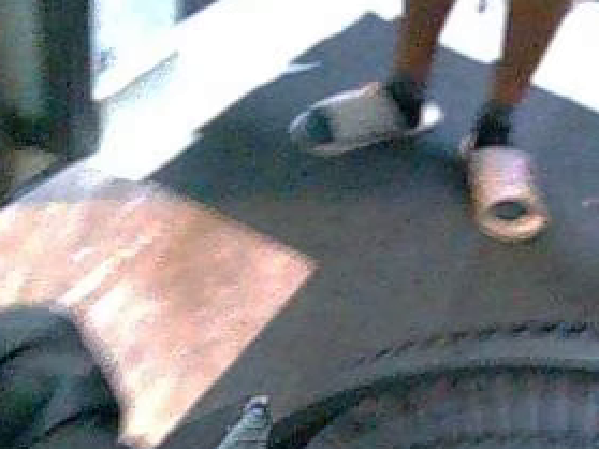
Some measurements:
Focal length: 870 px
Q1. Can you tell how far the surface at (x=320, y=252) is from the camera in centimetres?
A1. The surface at (x=320, y=252) sits 109.9 cm from the camera.

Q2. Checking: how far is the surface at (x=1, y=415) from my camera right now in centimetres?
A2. The scene depth at the surface at (x=1, y=415) is 30.9 cm.

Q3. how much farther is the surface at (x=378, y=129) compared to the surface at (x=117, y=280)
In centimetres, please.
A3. From the camera, the surface at (x=378, y=129) is more distant than the surface at (x=117, y=280) by 24.2 cm.

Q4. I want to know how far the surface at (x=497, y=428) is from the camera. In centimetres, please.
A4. The z-distance from the camera to the surface at (x=497, y=428) is 25.5 cm.

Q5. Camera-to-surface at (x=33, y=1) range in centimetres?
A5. The surface at (x=33, y=1) has a depth from the camera of 104.9 cm.

